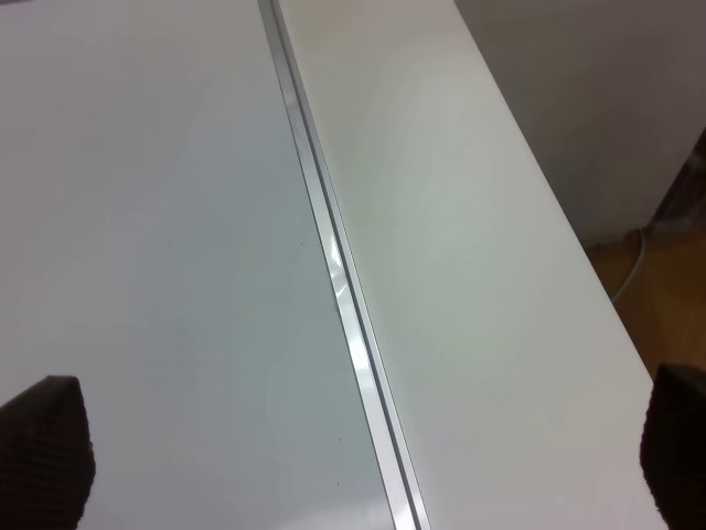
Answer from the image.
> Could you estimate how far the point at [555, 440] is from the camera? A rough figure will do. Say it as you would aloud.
three hundred sixty-six millimetres
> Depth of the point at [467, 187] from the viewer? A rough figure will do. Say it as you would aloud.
four hundred seventy-four millimetres
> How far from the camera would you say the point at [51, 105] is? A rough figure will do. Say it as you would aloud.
five hundred eight millimetres
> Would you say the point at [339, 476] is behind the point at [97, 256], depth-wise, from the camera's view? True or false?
false
